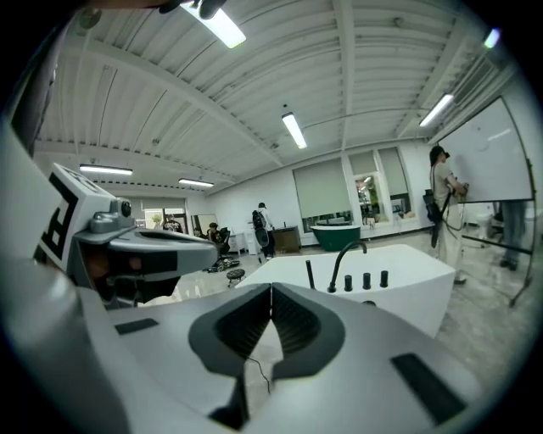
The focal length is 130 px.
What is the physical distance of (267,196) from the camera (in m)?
4.305

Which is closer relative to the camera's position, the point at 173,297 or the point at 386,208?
the point at 173,297

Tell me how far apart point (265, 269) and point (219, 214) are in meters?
4.609

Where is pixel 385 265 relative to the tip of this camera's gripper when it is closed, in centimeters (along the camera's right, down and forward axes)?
(83.7, 28.6, 63.5)

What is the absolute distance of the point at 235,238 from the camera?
443.1 centimetres

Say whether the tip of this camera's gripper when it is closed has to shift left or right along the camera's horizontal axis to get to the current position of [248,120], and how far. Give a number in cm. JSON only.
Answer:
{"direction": "left", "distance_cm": 44.9}

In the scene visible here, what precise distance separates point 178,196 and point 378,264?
5.703 metres

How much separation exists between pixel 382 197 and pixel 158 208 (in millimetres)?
7257

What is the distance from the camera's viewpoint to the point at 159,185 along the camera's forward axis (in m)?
3.449

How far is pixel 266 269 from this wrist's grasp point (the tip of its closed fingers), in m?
1.174

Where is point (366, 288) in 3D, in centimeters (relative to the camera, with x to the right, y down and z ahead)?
(50.1, 36.9, 55.0)

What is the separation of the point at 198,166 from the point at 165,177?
1.218 m

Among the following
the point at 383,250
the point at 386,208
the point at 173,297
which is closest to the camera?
the point at 383,250

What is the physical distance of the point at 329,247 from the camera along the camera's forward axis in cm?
304.0

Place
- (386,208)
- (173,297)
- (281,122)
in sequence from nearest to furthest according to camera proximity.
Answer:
(173,297)
(281,122)
(386,208)

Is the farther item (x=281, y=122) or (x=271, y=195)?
(x=271, y=195)

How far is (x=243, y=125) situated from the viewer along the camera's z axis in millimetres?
2006

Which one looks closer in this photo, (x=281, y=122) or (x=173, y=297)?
(x=173, y=297)

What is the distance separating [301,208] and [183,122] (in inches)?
142.15

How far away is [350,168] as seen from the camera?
327.1 cm

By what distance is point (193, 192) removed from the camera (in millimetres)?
4690

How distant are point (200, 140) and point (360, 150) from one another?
4.165 metres

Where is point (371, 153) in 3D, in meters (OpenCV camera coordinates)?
(2.906, -1.972, 3.025)

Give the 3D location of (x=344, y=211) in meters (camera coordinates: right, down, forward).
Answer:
(2.107, -0.253, 3.546)

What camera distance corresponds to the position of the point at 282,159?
374.5 centimetres

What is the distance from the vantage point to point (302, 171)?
3876 millimetres

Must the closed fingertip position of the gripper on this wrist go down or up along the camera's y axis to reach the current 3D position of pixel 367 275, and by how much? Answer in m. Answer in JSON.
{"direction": "down", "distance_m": 0.238}
